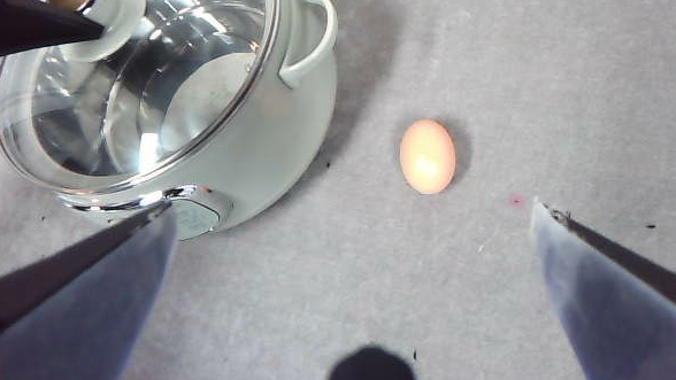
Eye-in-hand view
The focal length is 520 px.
Distance from the claw tips to the lid at pixel 84,125 is estimated at 39.2 centimetres.
The camera sees the pot at pixel 197,108 at a depth of 47.7 centimetres.
The egg at pixel 427,146 lies roughly 26.0 centimetres from the fingertips.
